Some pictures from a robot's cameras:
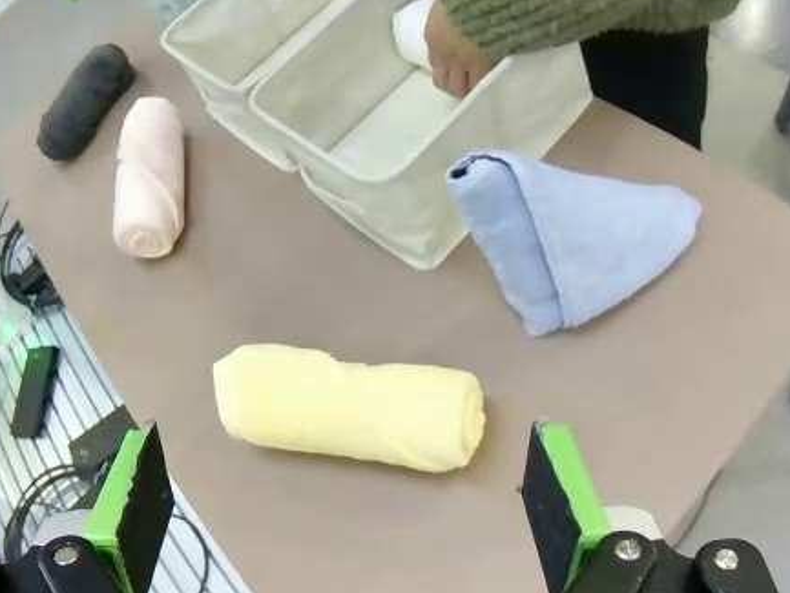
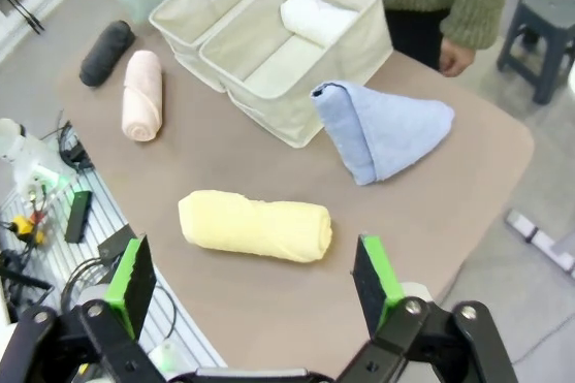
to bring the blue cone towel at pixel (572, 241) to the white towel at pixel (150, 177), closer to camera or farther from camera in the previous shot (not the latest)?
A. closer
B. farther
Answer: B. farther
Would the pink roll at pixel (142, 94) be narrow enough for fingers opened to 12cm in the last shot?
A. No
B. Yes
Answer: B. Yes
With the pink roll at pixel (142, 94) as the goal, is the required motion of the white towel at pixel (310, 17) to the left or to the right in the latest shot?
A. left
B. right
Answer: A. left
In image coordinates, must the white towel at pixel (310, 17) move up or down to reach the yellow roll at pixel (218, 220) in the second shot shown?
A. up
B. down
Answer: B. down
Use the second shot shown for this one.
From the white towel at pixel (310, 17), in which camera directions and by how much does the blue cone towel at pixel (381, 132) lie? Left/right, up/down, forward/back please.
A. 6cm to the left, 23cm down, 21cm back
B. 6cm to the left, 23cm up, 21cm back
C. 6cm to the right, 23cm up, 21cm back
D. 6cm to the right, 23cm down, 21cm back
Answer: D. 6cm to the right, 23cm down, 21cm back
